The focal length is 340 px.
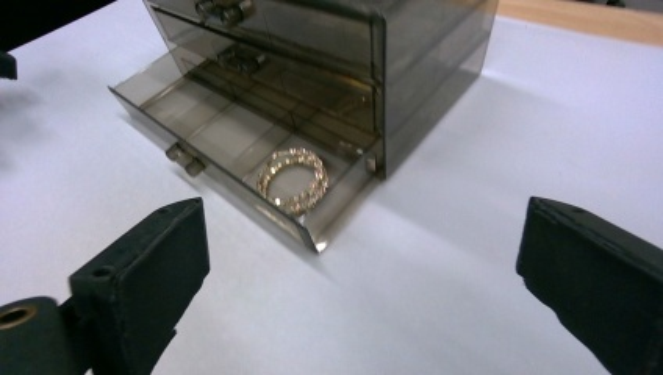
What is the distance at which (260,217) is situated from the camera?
0.211 meters

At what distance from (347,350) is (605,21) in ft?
1.129

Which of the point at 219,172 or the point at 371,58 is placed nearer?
the point at 371,58

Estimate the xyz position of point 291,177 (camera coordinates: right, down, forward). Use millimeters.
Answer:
(-26, -6, 226)

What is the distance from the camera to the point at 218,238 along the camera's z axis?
20.5 cm

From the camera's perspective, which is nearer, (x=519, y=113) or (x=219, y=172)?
(x=219, y=172)

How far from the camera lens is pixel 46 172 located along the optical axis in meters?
0.268

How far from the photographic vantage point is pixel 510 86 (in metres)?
0.255

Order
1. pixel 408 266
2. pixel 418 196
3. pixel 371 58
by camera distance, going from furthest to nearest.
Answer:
pixel 418 196, pixel 408 266, pixel 371 58

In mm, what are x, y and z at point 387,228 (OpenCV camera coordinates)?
(32, 24, 193)

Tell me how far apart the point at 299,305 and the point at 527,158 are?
16.4cm

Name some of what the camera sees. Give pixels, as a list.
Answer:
- gold beaded bracelet (293, 180)

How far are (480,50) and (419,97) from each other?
88 millimetres

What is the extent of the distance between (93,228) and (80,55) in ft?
0.923

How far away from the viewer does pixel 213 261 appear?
19.6cm

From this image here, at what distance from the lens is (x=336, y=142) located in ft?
0.778

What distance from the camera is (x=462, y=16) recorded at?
0.633 ft

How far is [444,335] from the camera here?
154 mm
